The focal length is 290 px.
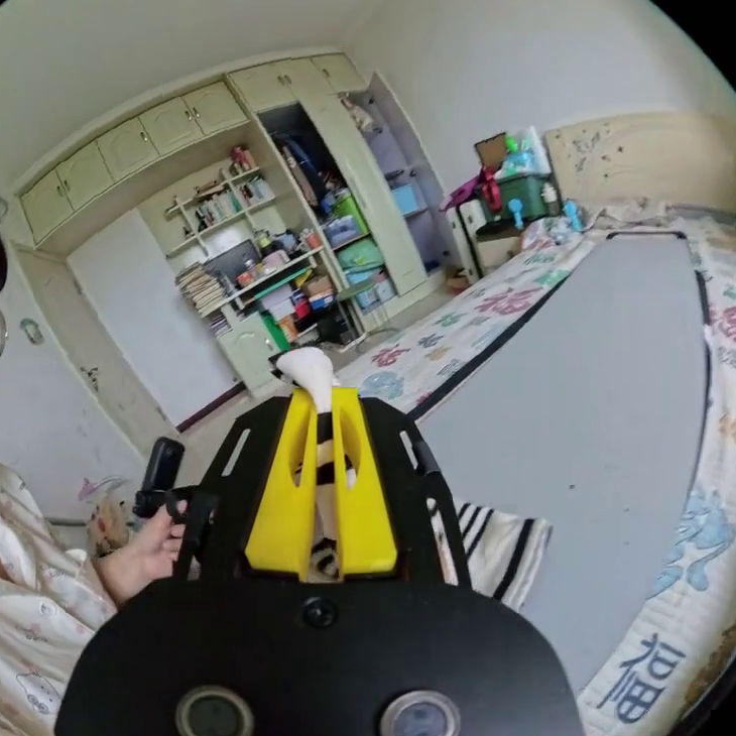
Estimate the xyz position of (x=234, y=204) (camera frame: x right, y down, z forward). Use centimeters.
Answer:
(-192.3, -255.4, 367.3)

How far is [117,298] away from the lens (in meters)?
3.136

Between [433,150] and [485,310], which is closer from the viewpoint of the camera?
[485,310]

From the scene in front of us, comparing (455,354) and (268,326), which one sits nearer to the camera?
(455,354)

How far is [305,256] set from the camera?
12.372 feet

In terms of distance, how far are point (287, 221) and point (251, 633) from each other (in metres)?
4.875

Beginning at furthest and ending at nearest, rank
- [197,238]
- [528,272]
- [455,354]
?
[197,238] > [528,272] > [455,354]

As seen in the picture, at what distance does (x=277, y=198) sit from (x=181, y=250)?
166.8 centimetres

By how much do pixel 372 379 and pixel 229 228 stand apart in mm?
3897

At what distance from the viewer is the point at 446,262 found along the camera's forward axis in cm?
483.5

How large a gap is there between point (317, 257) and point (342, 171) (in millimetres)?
1354

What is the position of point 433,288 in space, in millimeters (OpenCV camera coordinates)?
(1112, -1334, 4741)

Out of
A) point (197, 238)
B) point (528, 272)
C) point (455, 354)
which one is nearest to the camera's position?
point (455, 354)

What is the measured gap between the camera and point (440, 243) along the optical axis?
15.616ft

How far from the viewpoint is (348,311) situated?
14.147 feet

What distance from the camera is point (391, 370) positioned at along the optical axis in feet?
4.321

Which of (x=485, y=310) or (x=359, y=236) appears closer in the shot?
(x=485, y=310)

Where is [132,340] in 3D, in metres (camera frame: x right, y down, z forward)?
(-3.486, -0.513, 3.345)

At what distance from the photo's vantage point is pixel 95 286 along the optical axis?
9.596 ft

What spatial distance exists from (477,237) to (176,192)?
4340 millimetres

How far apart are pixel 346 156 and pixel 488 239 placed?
7.783 feet

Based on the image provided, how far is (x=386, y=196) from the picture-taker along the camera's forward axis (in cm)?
409.5

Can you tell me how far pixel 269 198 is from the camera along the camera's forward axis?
3.885 meters
